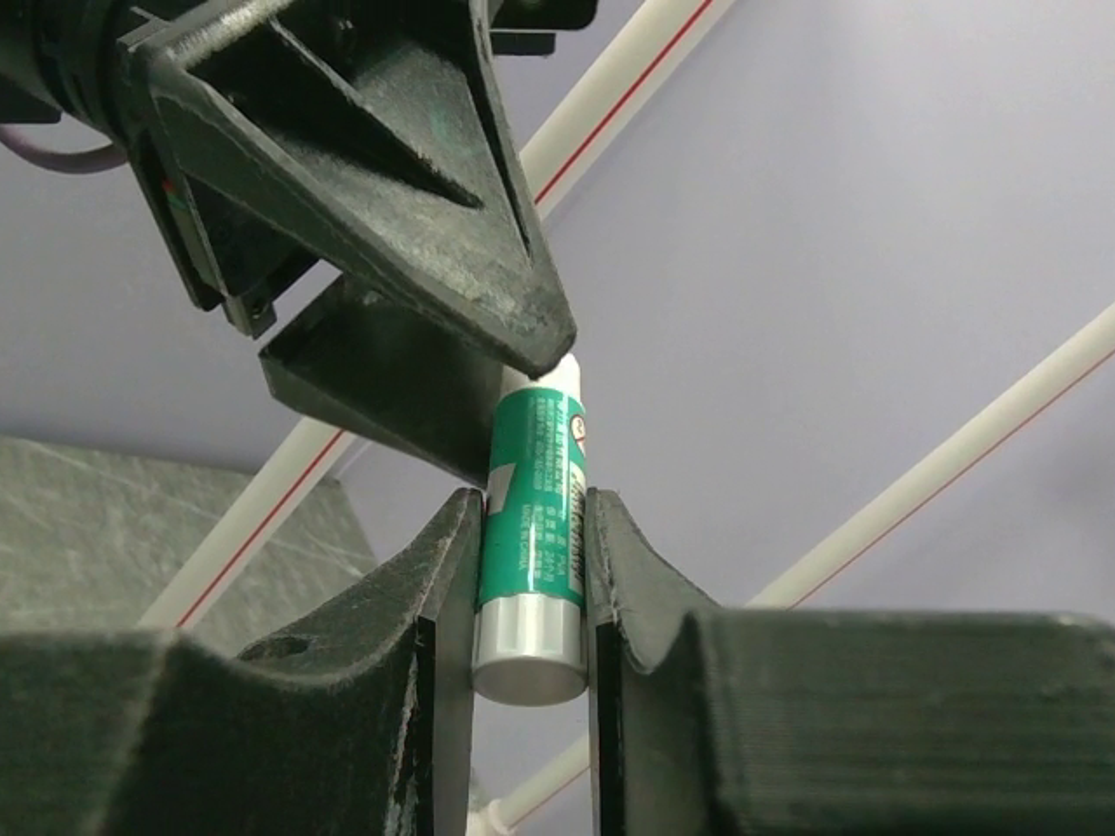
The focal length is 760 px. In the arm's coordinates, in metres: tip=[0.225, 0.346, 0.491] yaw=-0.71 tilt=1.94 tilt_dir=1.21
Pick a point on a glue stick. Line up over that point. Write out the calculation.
Glue stick: at (532, 582)
Going straight down, the gripper lands at: (540, 509)
Gap right in the image ≈ -0.001 m
Gap up in the image ≈ -0.025 m
Image right, in the arm's axes = (cos(yaw), sin(yaw)) = (cos(-0.71), sin(-0.71)) = (0.758, -0.652)
Image up, in the arm's axes = (-sin(yaw), cos(yaw)) = (0.652, 0.758)
Move = gap right × image right + gap up × image up = -0.001 × (0.758, -0.652) + (-0.025) × (0.652, 0.758) = (-0.017, -0.018) m
Goal = tip + move = (0.225, 0.346) + (-0.017, -0.018) = (0.208, 0.328) m
Length of the move = √((-0.017)² + (-0.018)²) = 0.025 m
Lined up before the move (within 0.02 m)? 0.025 ≥ 0.02, so no
